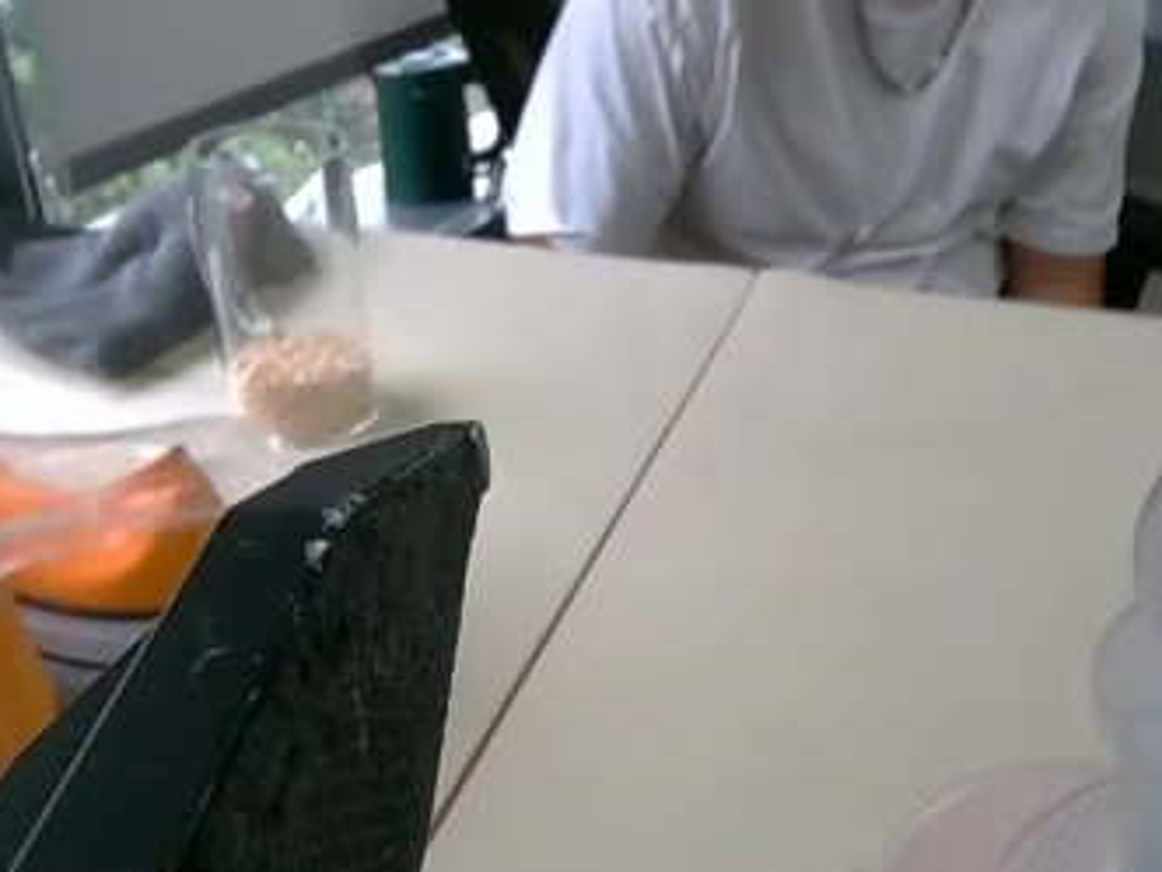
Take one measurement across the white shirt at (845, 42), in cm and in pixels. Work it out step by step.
Physical size ≈ 41.1 cm
Endpoints: (565, 9), (1139, 78)
Size in pixels = √((1139 - 565)² + (78 - 9)²) = 578 px
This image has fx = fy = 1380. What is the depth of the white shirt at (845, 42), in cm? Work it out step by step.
Depth = focal length · physical size / size in pixels = 1380 · 41.1 / 578 = 98.1 cm
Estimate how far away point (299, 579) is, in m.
0.07
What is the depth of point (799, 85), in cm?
95.2
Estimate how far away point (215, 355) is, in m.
0.63
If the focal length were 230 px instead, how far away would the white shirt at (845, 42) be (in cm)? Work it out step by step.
Depth = focal length · physical size / size in pixels = 230 · 41.1 / 578 = 16.4 cm
